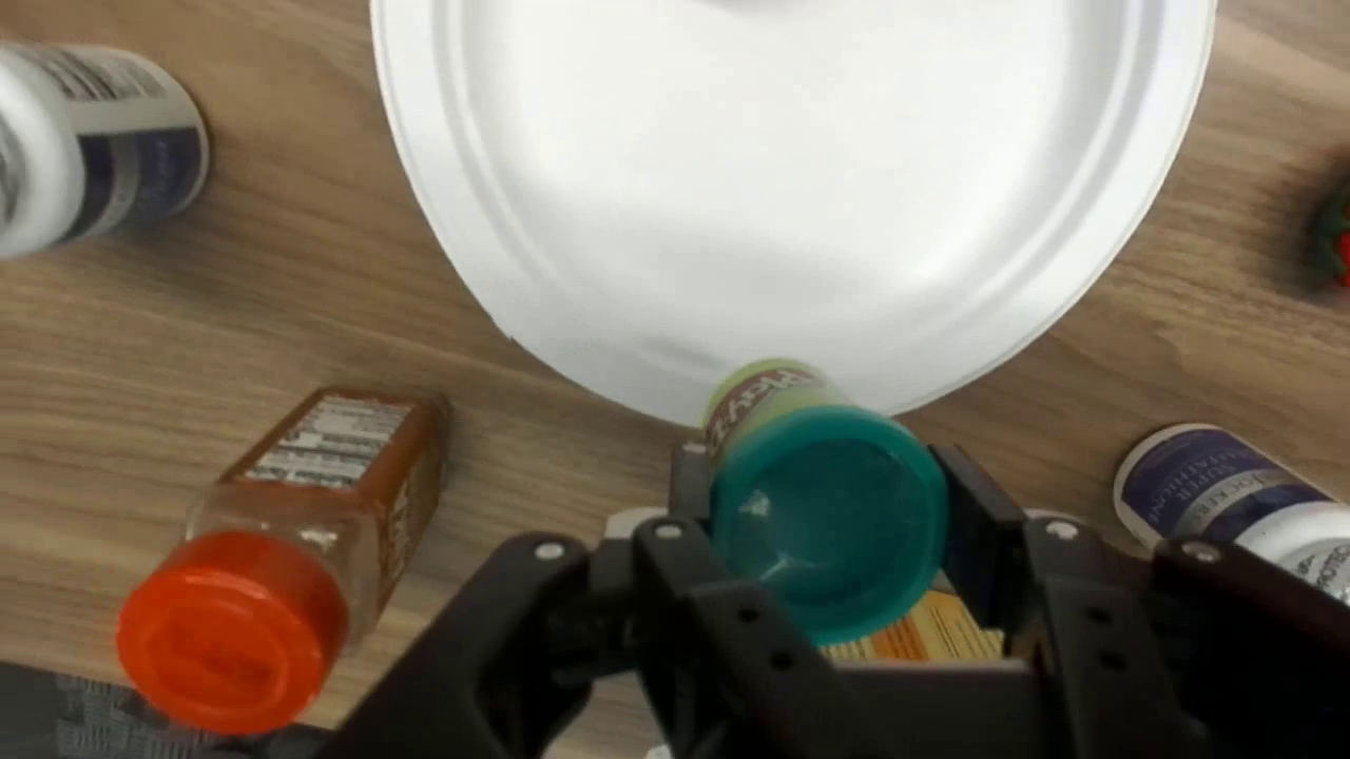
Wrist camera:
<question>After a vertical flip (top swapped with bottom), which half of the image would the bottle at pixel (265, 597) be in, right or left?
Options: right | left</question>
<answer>left</answer>
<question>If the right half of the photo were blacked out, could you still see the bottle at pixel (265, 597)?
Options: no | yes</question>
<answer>yes</answer>
